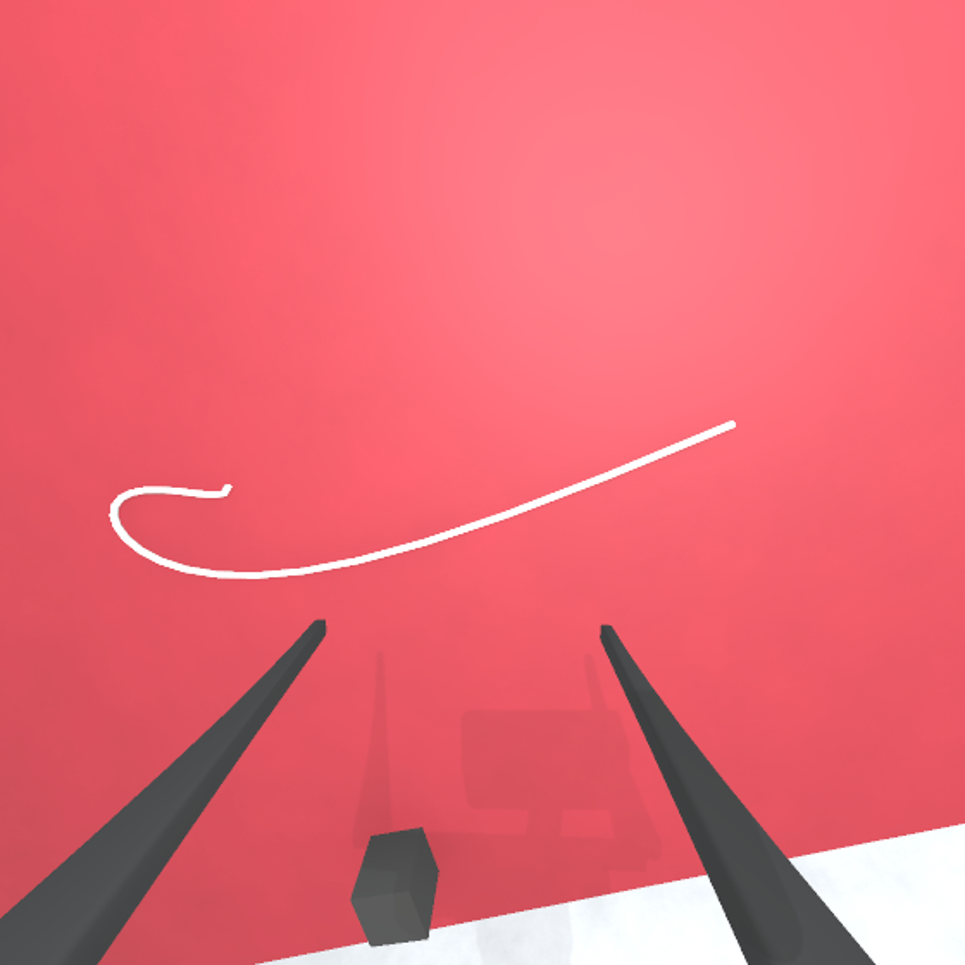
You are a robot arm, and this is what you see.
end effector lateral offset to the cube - left 44 mm
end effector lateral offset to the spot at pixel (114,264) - left 190 mm
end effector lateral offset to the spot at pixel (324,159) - left 71 mm
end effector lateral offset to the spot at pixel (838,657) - right 209 mm
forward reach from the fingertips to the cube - 47 mm
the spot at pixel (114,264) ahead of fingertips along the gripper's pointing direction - 86 mm
